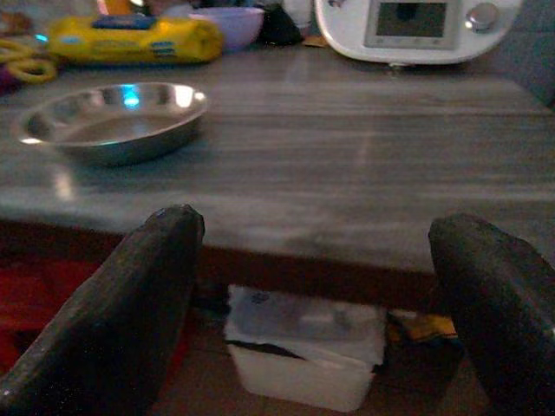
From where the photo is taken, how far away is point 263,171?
240 mm

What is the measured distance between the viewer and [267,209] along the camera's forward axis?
204 millimetres

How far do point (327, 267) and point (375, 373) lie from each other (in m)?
0.544

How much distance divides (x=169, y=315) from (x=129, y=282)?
0.016 m

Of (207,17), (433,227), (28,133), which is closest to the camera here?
(433,227)

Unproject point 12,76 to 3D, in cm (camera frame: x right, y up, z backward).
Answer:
(-33.9, 15.9, -44.2)

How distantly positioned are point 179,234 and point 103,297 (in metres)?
0.026

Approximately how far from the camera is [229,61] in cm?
51.9

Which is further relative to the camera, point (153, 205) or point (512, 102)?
point (512, 102)

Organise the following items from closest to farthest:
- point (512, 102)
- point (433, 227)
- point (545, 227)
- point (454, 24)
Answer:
point (433, 227), point (545, 227), point (512, 102), point (454, 24)

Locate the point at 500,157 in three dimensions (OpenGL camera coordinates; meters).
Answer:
(0.160, 0.032, -0.251)

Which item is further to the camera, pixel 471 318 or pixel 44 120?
pixel 44 120

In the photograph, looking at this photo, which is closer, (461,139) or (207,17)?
(461,139)

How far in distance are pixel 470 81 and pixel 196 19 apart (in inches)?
15.48

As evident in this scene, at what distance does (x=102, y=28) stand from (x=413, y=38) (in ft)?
1.425

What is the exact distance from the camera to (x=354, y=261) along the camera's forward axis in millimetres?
176

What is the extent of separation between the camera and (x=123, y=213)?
0.671 feet

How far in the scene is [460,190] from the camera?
0.709 feet

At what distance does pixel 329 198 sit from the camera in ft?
0.690

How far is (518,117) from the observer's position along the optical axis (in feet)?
1.037

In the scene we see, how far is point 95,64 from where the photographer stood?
0.512 metres

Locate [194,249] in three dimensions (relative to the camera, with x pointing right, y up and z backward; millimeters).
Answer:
(-23, -13, -95)

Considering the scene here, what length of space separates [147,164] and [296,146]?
0.366 ft
